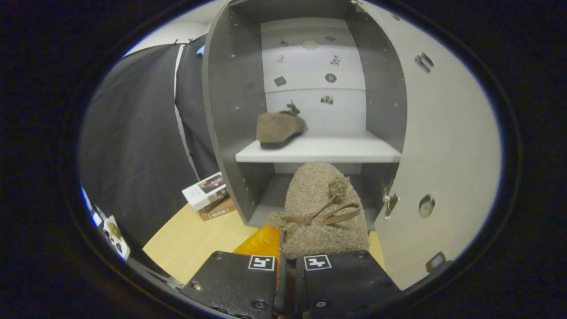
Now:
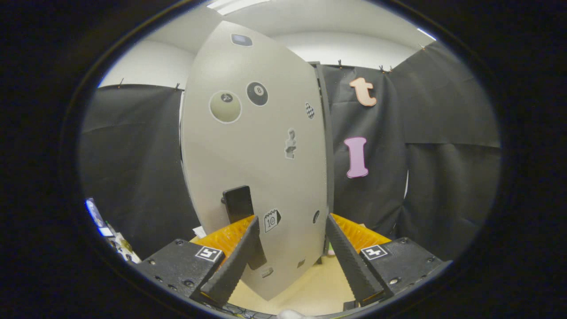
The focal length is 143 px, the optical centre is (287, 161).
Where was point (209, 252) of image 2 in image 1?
on the gripper
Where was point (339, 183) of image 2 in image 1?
hidden
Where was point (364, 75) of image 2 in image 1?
out of view
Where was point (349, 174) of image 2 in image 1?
hidden
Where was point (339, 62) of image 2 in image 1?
out of view
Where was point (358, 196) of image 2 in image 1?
hidden
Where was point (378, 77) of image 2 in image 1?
out of view
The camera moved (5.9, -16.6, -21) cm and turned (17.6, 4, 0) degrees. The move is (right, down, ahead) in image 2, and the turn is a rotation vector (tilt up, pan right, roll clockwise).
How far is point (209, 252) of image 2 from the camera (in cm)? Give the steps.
Same point in image 1: it moves with the camera, so can't triangulate
Depth ≈ 6.4 cm
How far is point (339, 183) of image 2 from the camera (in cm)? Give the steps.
Same point in image 1: hidden, so can't triangulate
Depth ≈ 89.5 cm
